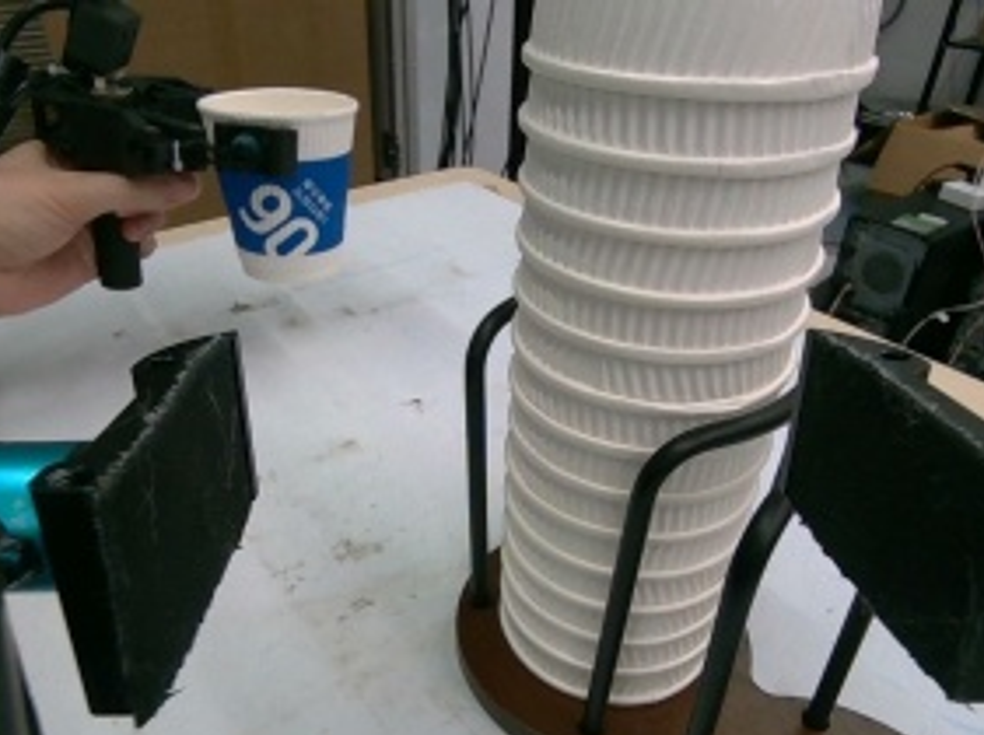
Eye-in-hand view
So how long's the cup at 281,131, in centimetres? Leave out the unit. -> 10
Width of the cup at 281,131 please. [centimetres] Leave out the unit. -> 6
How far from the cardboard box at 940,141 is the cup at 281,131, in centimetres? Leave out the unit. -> 251
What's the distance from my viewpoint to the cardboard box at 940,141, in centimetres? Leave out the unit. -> 225
